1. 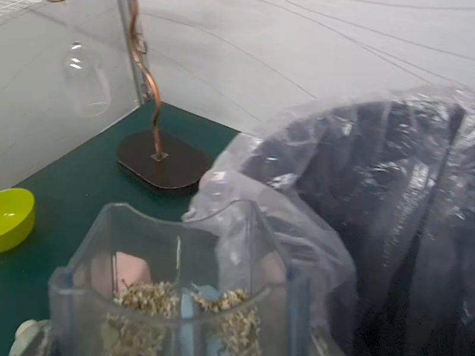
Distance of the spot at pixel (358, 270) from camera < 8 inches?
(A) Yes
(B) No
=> (B) No
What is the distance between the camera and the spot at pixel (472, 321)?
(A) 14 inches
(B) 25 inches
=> (A) 14 inches
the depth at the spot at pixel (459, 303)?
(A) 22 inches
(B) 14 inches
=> (B) 14 inches
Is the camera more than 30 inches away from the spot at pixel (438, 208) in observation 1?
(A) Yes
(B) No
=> (B) No
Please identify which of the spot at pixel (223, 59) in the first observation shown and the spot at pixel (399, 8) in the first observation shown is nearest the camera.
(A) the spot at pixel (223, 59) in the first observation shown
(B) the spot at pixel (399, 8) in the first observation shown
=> (B) the spot at pixel (399, 8) in the first observation shown
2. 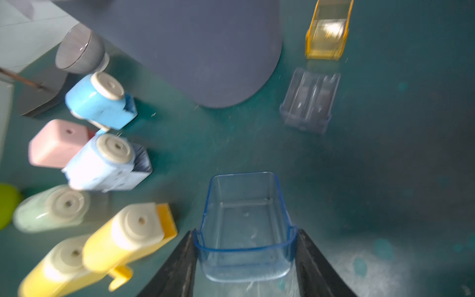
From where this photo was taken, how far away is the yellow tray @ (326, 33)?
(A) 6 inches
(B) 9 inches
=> (B) 9 inches
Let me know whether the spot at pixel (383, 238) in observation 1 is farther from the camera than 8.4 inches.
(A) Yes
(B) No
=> (A) Yes
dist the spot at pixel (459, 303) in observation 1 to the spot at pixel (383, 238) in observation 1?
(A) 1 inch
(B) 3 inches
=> (B) 3 inches
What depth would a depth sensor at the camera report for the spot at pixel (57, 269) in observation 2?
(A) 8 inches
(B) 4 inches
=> (A) 8 inches
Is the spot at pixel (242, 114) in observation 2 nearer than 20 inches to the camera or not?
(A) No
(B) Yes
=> (B) Yes
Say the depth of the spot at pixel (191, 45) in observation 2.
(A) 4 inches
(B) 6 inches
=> (B) 6 inches
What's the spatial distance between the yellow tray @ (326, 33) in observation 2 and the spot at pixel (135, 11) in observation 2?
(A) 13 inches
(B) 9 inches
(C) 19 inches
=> (B) 9 inches
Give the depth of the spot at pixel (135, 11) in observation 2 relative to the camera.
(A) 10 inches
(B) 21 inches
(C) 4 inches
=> (C) 4 inches
